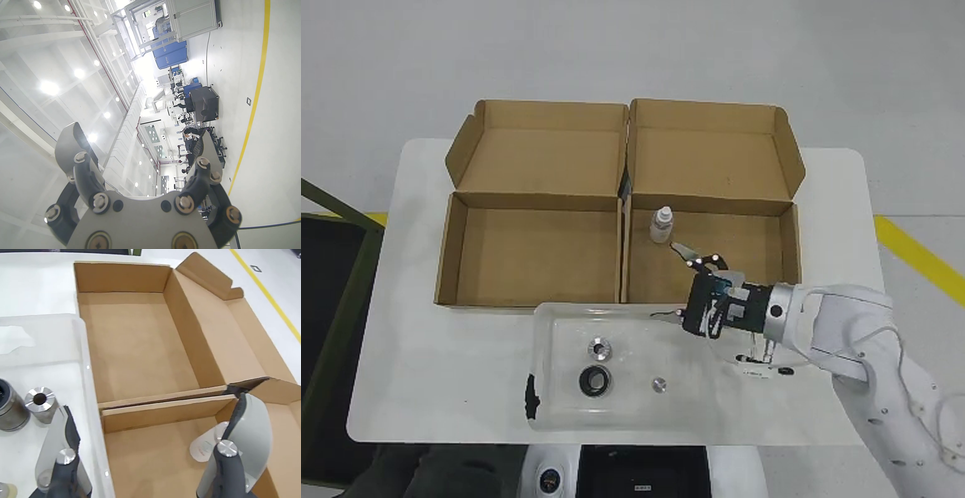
(1) I'm trying to figure out if point (189, 287) or the silver bushing near (41, 401) is closer to the camera. Which?
Solution: The silver bushing near (41, 401)
(2) camera to the white bottle near (201, 445) distance pls
Solution: 10.7 in
(3) Check whether the distance from the camera to point (11, 455) is below 6 in.
Solution: No
(4) Straight-line distance, the white bottle near (201, 445) to the silver bushing near (41, 401)?
Solution: 9.4 in
(5) Compared with point (120, 431), is point (235, 269) farther from the camera?
Solution: Yes
(6) For this image, determine the depth of point (204, 426).
Solution: 13.5 in
(7) Between point (189, 287) and point (11, 455), what's the distance?
Solution: 18.6 in
